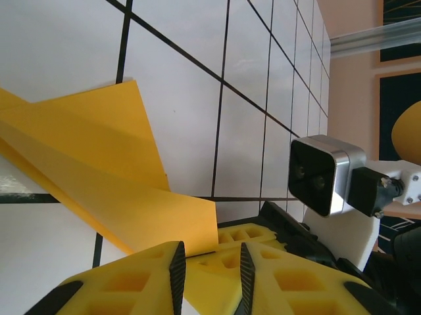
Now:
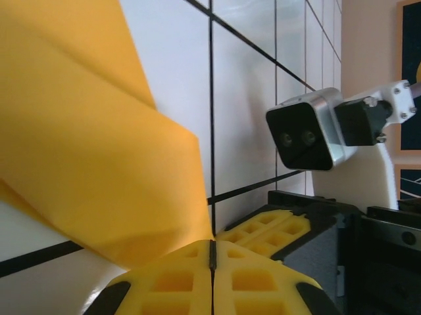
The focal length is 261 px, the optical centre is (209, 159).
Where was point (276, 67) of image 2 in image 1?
[266, 116]
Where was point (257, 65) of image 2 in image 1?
[251, 113]
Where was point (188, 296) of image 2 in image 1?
on the gripper
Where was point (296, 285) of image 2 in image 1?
on the gripper
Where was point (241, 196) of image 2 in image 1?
[232, 203]
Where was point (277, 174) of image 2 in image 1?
[261, 195]
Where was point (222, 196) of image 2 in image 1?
[218, 198]
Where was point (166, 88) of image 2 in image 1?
[191, 122]
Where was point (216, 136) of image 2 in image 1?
[218, 156]
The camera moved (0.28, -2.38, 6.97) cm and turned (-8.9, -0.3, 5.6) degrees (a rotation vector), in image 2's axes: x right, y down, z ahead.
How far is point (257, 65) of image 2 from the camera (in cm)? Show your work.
In image 1: (251, 113)
Lens distortion: small
Without the rotation = (251, 113) rotated by (8.9, 0.3, -5.6) degrees = (247, 65)
Shift in x = 247 - 257 = -10 px
Pixels from centre = 247 - 209 = 38 px
Depth = (focal length * move right - pixels from centre * move ahead) / shift = (261 * 0.28 - 38 * 6.97) / (-10) = (73.08 - 264.86) / (-10) = -191.78 / (-10) = 19.2 cm
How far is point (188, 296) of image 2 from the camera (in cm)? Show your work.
In image 1: it moves with the camera, so can't triangulate
Depth by eye ~ 5.9 cm
